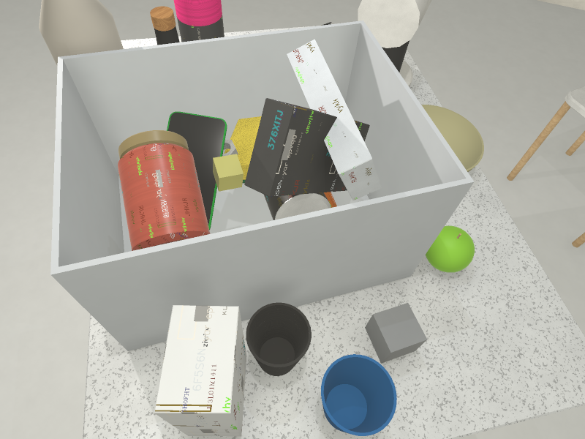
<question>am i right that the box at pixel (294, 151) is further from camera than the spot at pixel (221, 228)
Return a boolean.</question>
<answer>False</answer>
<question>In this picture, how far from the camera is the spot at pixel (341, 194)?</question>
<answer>0.666 metres</answer>
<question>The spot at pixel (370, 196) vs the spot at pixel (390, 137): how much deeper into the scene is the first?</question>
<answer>0.109 metres</answer>
